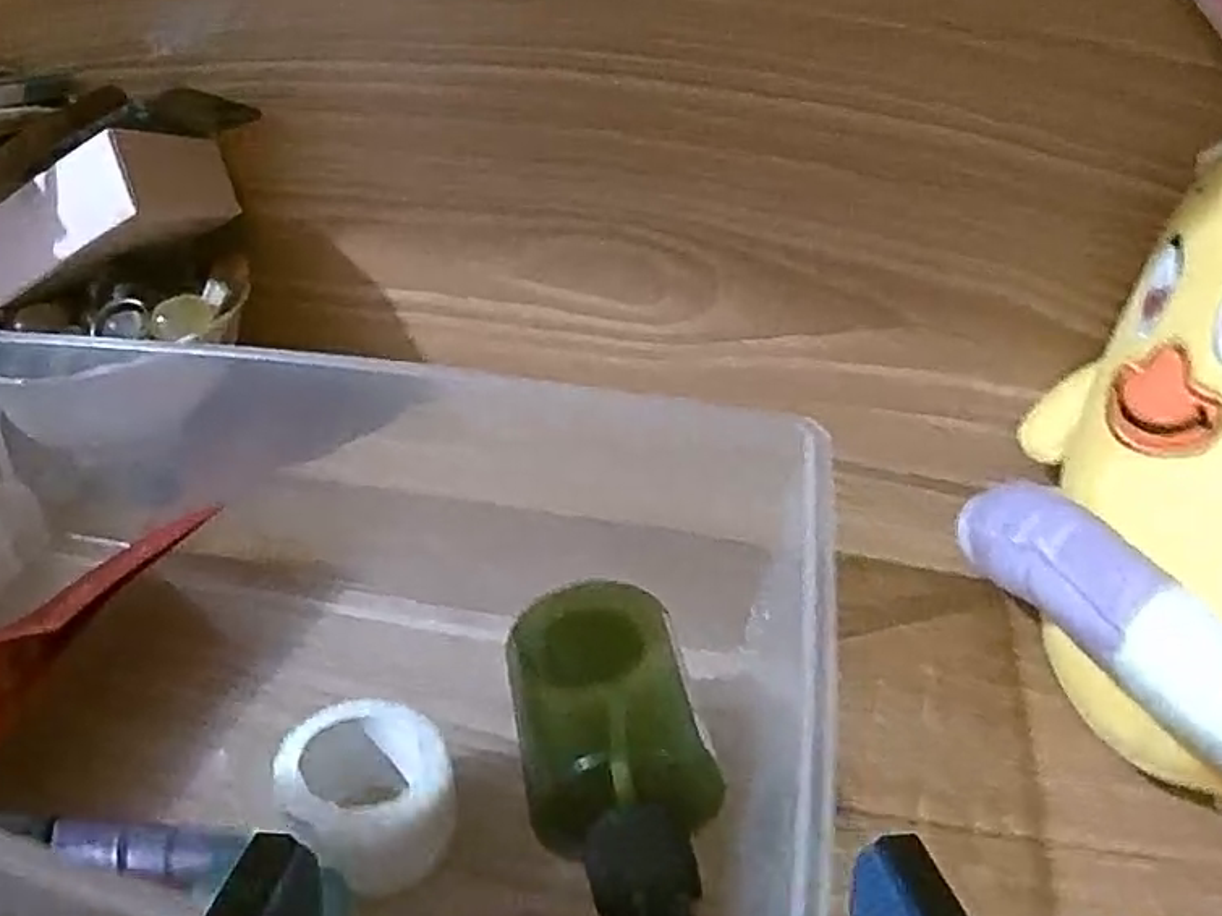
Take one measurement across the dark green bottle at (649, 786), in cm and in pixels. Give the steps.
Real size ~ 4.0 cm
Edges: (535, 827), (715, 763)
Apparent size = sqrt((715 - 535)**2 + (827 - 763)**2) = 191 px
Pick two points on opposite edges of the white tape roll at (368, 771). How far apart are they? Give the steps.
Real size ~ 4.2 cm
Edges: (304, 720), (440, 856)
Apparent size = sqrt((440 - 304)**2 + (856 - 720)**2) = 192 px
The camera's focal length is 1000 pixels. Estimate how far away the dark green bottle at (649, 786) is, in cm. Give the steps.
Distance = focal length * real size / apparent size = 1000 * 4.0 / 191 = 20.9 cm
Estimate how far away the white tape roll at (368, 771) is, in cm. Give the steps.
Distance = focal length * real size / apparent size = 1000 * 4.2 / 192 = 21.9 cm
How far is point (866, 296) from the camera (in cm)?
31.9
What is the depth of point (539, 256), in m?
0.339
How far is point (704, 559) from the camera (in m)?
0.264
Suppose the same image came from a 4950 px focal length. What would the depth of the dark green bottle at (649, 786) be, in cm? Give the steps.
Distance = focal length * real size / apparent size = 4950 * 4.0 / 191 = 103.7 cm
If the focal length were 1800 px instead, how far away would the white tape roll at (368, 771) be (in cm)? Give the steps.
Distance = focal length * real size / apparent size = 1800 * 4.2 / 192 = 39.4 cm
